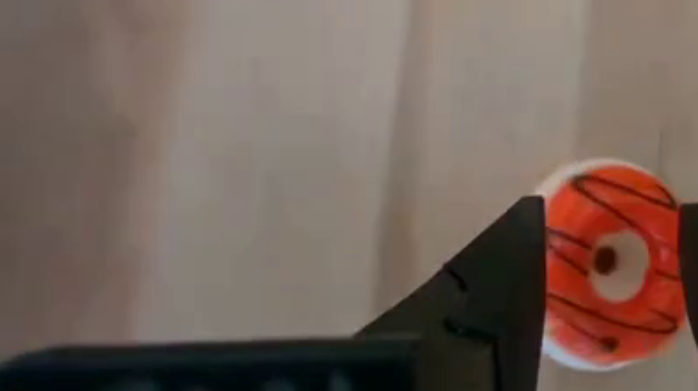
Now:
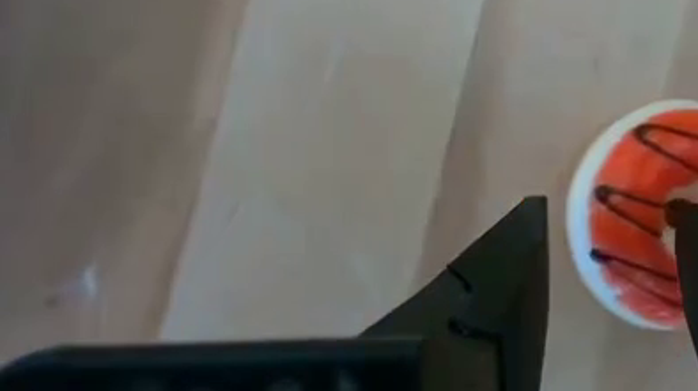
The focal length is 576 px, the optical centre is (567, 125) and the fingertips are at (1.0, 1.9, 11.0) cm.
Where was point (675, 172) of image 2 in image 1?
[606, 218]
